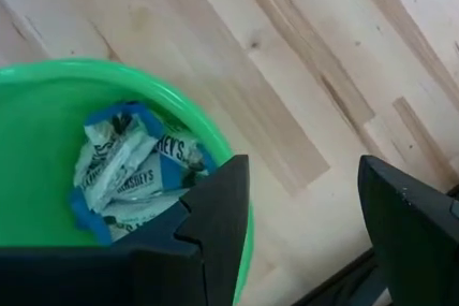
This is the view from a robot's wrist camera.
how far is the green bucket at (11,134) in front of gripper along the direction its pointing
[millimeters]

89 mm or so.

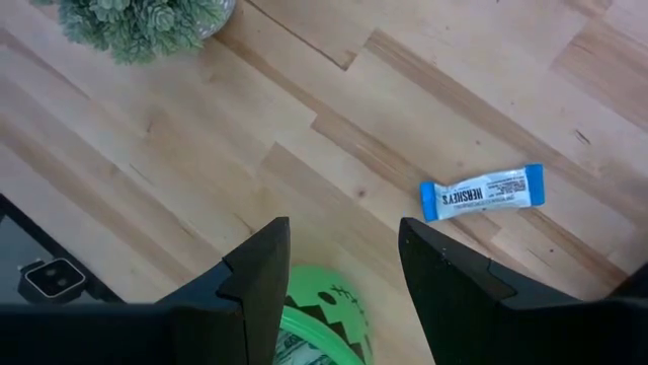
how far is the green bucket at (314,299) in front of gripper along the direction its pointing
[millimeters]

97 mm or so.

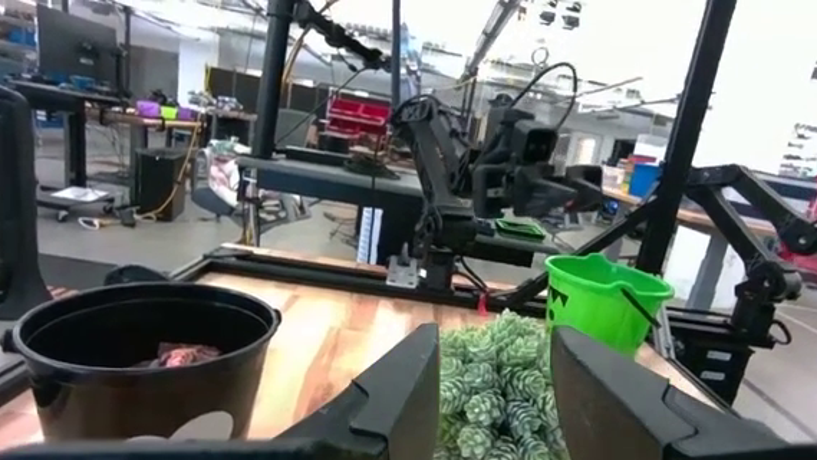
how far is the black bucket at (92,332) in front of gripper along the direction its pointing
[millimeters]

197 mm or so.

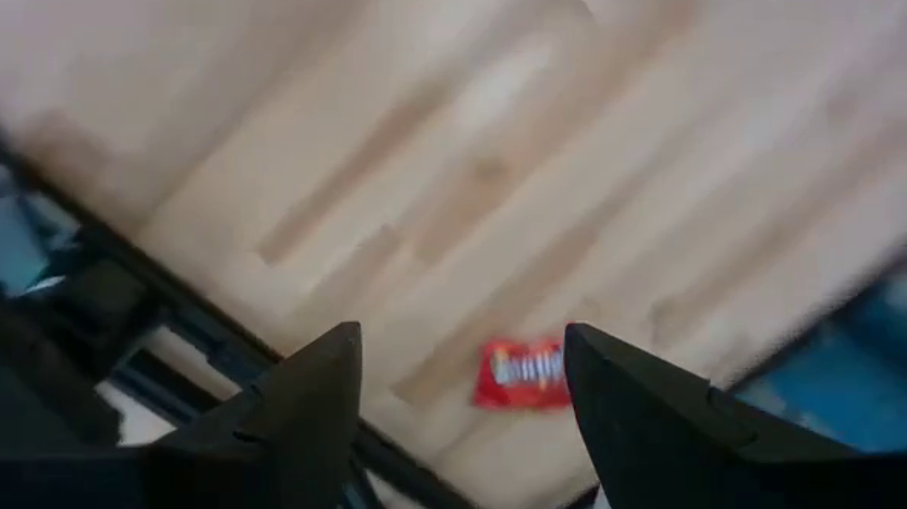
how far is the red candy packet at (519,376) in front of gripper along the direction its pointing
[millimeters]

198 mm or so.

